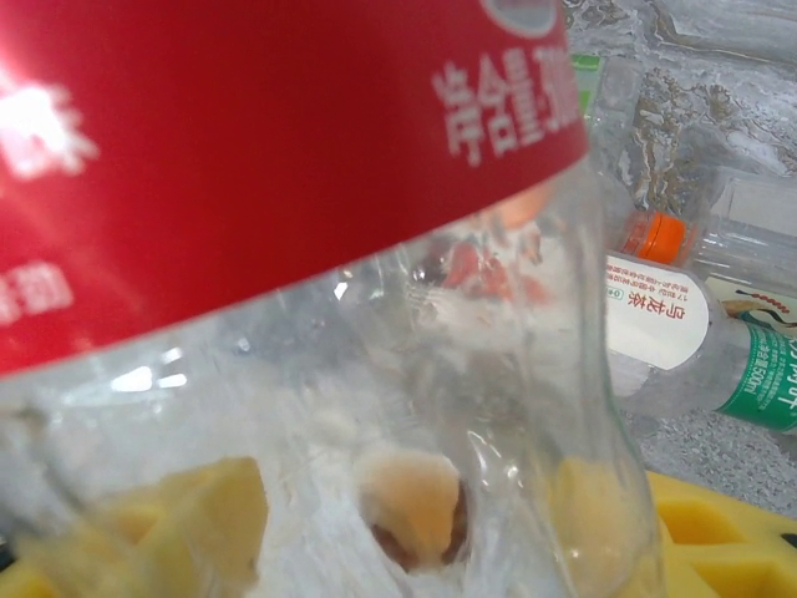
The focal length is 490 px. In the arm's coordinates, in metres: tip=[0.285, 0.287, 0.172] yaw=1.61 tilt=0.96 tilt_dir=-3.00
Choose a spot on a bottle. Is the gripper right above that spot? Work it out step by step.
Bottle: at (681, 358)
Going straight down, the gripper lands at: (454, 533)
Error right in the picture ≈ 0.095 m
Error up in the picture ≈ 0.054 m
Picture right, in the arm's axes = (cos(yaw), sin(yaw)) = (cos(1.61), sin(1.61)) = (-0.039, 0.999)
Picture up, in the arm's axes = (-sin(yaw), cos(yaw)) = (-0.999, -0.039)
Move = error right · picture right + error up · picture up = 0.095 · (-0.039, 0.999) + 0.054 · (-0.999, -0.039) = (-0.058, 0.093) m
Target = tip + move = (0.285, 0.287) + (-0.058, 0.093) = (0.227, 0.380) m
Distance to move = √((-0.058)² + 0.093²) = 0.110 m
Lined up (within 0.02 m)? 0.110 ≥ 0.02, so no
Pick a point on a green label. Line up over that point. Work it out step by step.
Green label: at (765, 395)
Going straight down, the gripper lands at: (454, 533)
Error right in the picture ≈ 0.130 m
Error up in the picture ≈ 0.043 m
Picture right, in the arm's axes = (cos(yaw), sin(yaw)) = (cos(1.61), sin(1.61)) = (-0.039, 0.999)
Picture up, in the arm's axes = (-sin(yaw), cos(yaw)) = (-0.999, -0.039)
Move = error right · picture right + error up · picture up = 0.130 · (-0.039, 0.999) + 0.043 · (-0.999, -0.039) = (-0.048, 0.128) m
Target = tip + move = (0.285, 0.287) + (-0.048, 0.128) = (0.237, 0.415) m
Distance to move = √((-0.048)² + 0.128²) = 0.137 m
Lined up to begin with (within 0.02 m)? 0.137 ≥ 0.02, so no
